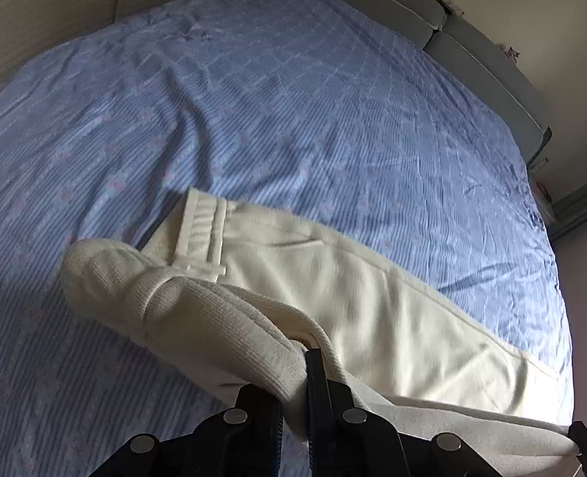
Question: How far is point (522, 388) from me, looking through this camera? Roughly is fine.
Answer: The camera sees point (522, 388) at a depth of 42 cm.

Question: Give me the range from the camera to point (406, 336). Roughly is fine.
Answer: Measured from the camera, point (406, 336) is 35 cm away.

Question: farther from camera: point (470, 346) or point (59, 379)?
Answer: Between point (470, 346) and point (59, 379), the object deeper in the scene is point (470, 346).

